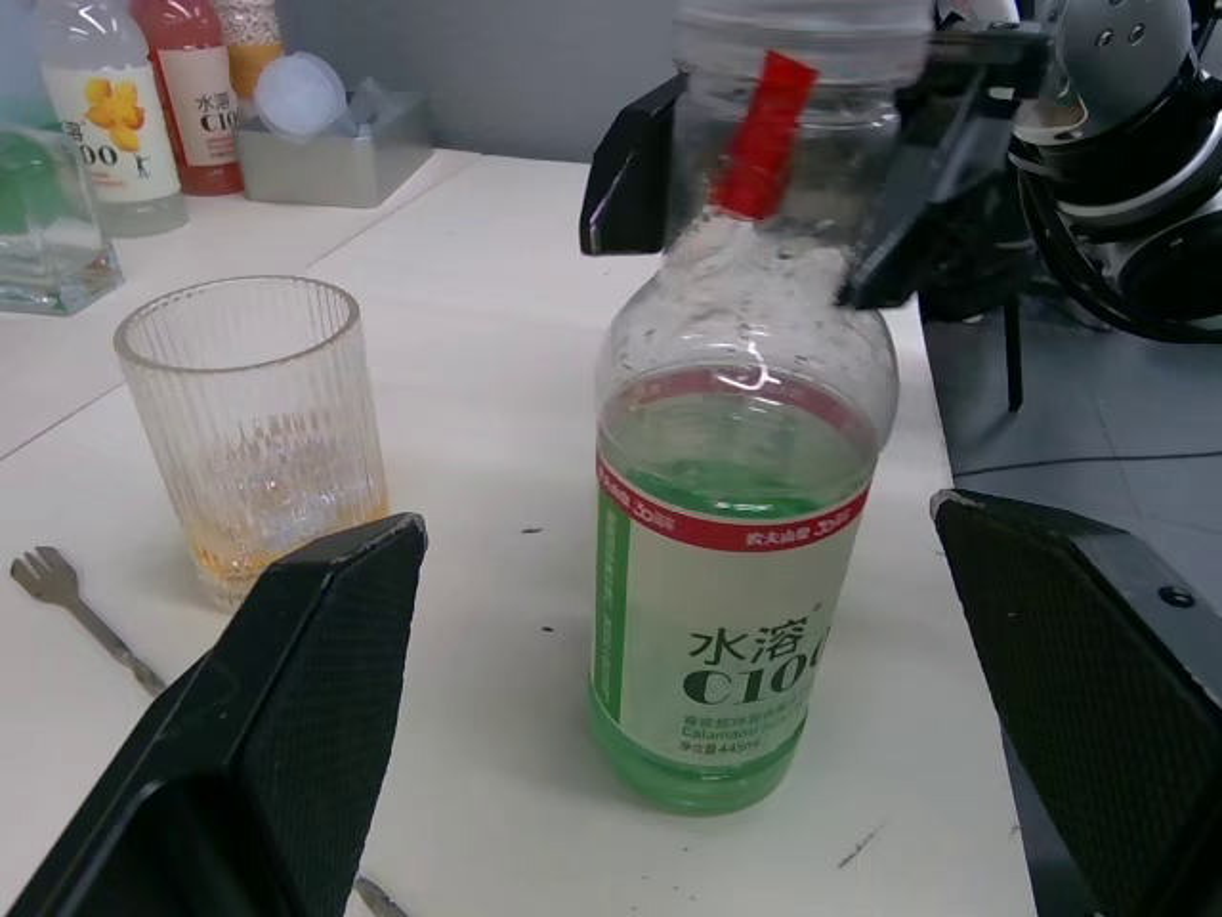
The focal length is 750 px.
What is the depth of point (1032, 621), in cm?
7.9
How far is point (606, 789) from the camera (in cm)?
20.5
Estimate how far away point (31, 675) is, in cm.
22.7
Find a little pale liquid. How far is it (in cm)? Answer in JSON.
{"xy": [258, 533], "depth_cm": 22.8}
